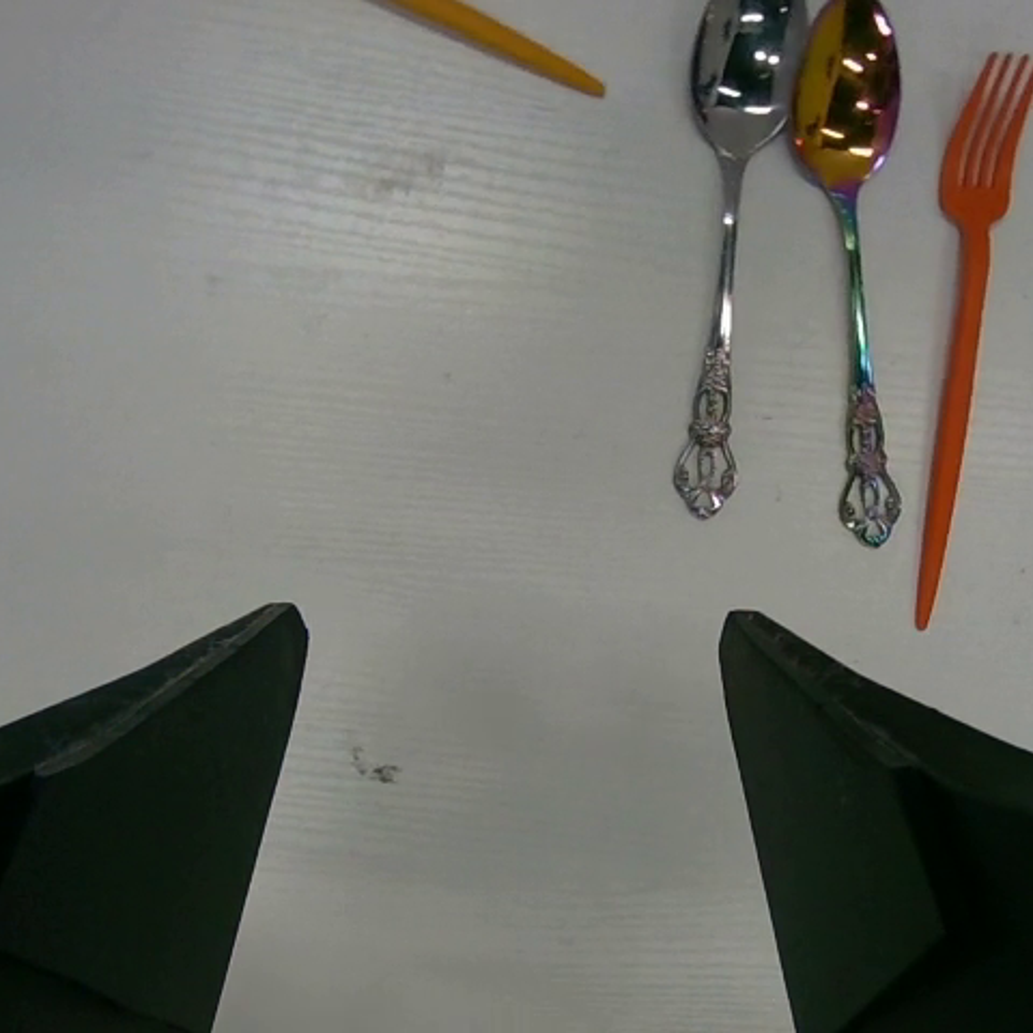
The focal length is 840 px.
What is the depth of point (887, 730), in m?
0.089
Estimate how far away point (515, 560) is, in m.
0.267
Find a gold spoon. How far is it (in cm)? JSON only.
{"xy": [848, 74], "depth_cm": 23.6}
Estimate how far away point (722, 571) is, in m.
0.272
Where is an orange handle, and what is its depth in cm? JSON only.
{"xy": [954, 414], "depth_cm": 26.7}
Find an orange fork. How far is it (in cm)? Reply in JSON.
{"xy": [978, 162], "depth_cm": 25.8}
